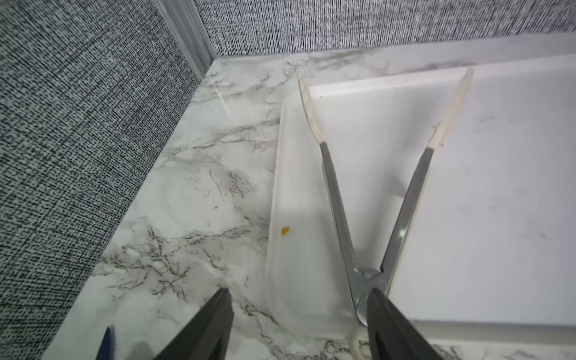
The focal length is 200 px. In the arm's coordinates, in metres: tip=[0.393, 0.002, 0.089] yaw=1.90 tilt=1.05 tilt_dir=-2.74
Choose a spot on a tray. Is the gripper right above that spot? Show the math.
Tray: at (482, 202)
Where the gripper would land: (307, 308)
Gap right in the image ≈ 0.158 m
Gap up in the image ≈ 0.073 m
Image right, in the arm's axes = (cos(yaw), sin(yaw)) = (cos(1.90), sin(1.90)) = (-0.323, 0.946)
Image up, in the arm's axes = (-sin(yaw), cos(yaw)) = (-0.946, -0.323)
Move = gap right · image right + gap up · image up = 0.158 · (-0.323, 0.946) + 0.073 · (-0.946, -0.323) = (-0.120, 0.126) m
New position = tip + move = (0.393, 0.002) + (-0.120, 0.126) = (0.273, 0.128) m
Distance to move = √((-0.120)² + 0.126²) = 0.174 m
Lined up (within 0.02 m)? 0.174 ≥ 0.02, so no
